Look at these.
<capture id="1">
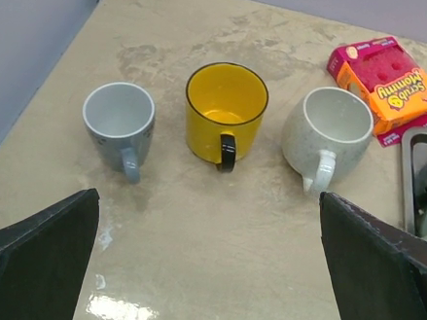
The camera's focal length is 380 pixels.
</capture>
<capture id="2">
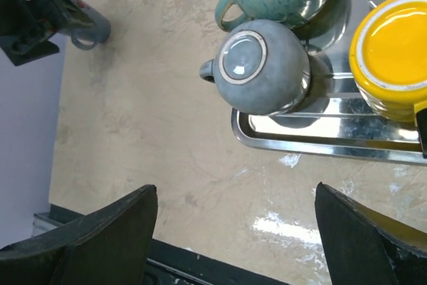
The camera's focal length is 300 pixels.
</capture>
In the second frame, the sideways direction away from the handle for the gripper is left.
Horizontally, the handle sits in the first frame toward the right.
